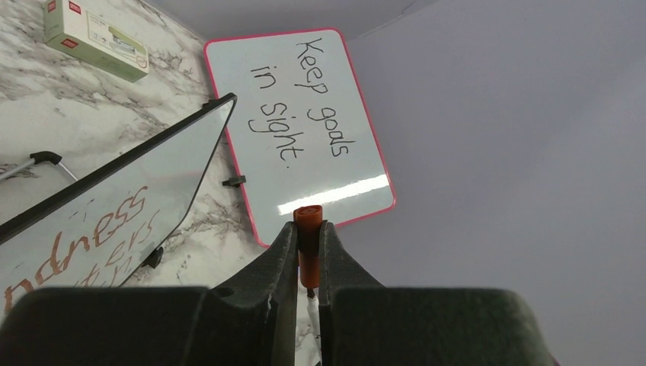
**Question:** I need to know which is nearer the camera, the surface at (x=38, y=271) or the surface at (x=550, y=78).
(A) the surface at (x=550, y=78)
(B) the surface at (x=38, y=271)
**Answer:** B

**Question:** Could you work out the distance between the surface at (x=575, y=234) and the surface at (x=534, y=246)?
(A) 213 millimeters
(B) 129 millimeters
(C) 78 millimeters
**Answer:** C

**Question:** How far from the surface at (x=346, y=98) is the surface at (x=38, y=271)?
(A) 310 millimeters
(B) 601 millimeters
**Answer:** B

